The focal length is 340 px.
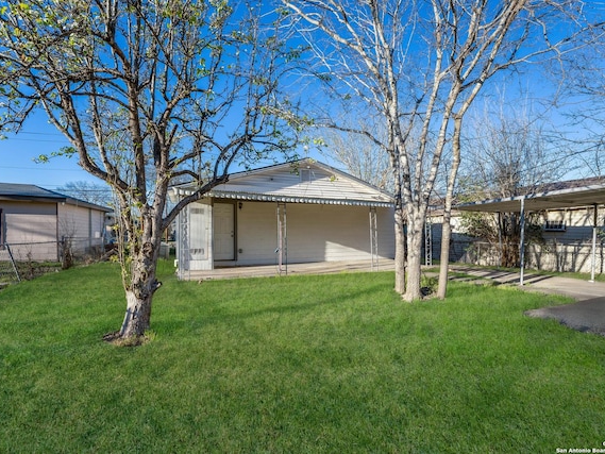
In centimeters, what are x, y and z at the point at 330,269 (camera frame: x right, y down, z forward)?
(96, 147, 1173)

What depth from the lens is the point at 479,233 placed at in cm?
1464

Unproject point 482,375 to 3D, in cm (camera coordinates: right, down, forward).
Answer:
(179, 148, 335)

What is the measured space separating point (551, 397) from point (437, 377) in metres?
0.92

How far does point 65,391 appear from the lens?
3109 millimetres

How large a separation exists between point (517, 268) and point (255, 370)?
12.6 m

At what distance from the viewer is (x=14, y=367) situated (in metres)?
3.65

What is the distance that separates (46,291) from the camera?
25.0ft

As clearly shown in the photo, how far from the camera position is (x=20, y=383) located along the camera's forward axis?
3281 mm

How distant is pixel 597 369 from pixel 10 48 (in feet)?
22.9

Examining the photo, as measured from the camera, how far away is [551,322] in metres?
5.02

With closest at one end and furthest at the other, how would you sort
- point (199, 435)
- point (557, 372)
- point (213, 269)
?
1. point (199, 435)
2. point (557, 372)
3. point (213, 269)

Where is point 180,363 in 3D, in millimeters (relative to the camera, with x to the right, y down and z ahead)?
(-1340, 1493, 3736)

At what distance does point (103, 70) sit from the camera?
401 centimetres

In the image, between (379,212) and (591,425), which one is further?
(379,212)

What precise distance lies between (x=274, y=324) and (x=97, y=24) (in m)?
4.71

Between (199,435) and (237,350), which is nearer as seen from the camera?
(199,435)

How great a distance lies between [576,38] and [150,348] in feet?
27.5

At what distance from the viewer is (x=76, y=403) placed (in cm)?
290

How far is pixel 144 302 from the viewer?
15.0ft

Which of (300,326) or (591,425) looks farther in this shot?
(300,326)

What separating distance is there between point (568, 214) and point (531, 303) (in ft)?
28.8

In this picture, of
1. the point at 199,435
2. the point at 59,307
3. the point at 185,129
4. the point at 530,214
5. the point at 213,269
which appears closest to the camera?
the point at 199,435
